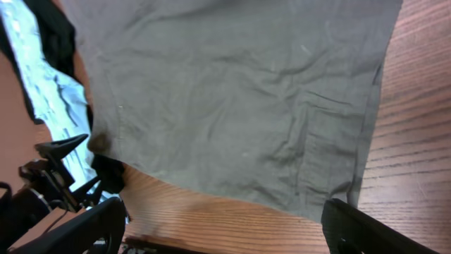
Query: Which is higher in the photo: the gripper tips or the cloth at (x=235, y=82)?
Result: the cloth at (x=235, y=82)
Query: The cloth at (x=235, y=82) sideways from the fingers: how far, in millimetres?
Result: right 13 millimetres
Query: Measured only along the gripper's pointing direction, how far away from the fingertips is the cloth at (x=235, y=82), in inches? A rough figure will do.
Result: roughly 8 inches
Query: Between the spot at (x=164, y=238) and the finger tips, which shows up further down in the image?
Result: the spot at (x=164, y=238)
